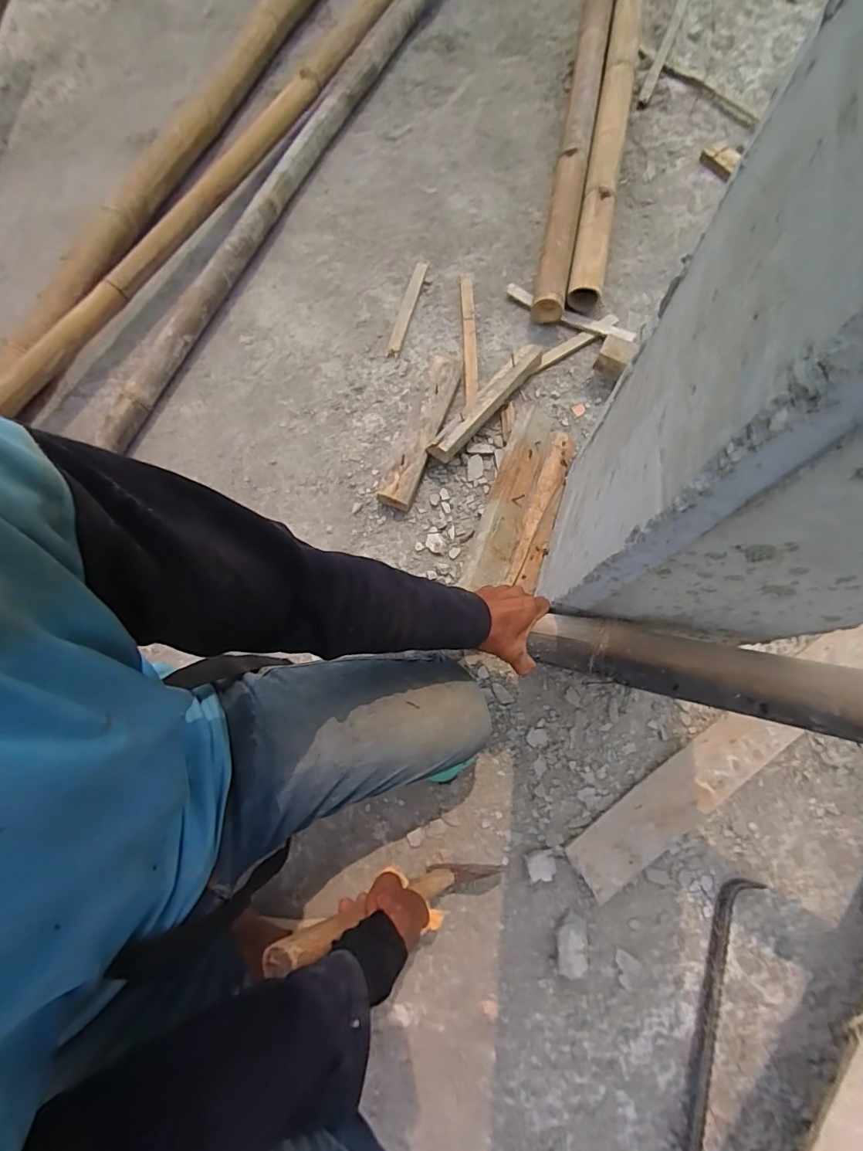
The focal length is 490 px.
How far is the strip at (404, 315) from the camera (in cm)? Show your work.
Opposite edges: (423, 262), (390, 357)
True size ≈ 20.3 cm
Apparent size = √((423 − 390)² + (357 − 262)²) = 101 px
Distance = focal length × true size / apparent size = 490 × 20.3 / 101 = 98.5 cm
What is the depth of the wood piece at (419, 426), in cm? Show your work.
Opposite edges: (450, 356), (390, 507)
True size ≈ 29.9 cm
Apparent size = √((450 − 390)² + (507 − 356)²) = 162 px
Distance = focal length × true size / apparent size = 490 × 29.9 / 162 = 90.4 cm
